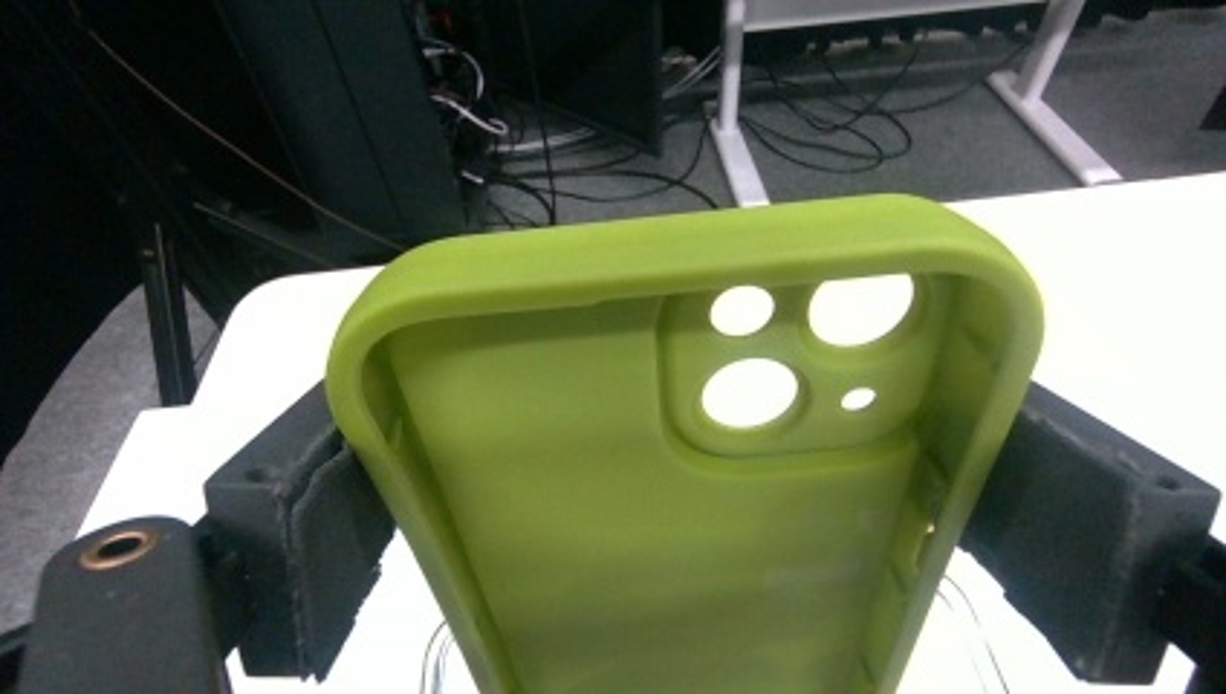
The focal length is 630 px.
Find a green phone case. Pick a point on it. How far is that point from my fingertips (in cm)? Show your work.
Where the fingertips would meet: at (666, 389), depth ≈ 11.4 cm
Green phone case: at (680, 478), depth ≈ 8.3 cm
Forward = object depth - fingertip depth = 8.3 - 11.4 = -3.1 cm
Right of the fingertips ≈ -0.1 cm
Down from the fingertips ≈ 1.0 cm
Total distance = √(forward² + right² + down²) = √((-3.1)² + (-0.1)² + 1.0²) = 3.3 cm
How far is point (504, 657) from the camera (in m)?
0.10
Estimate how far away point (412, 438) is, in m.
0.07
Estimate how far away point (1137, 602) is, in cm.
6.3
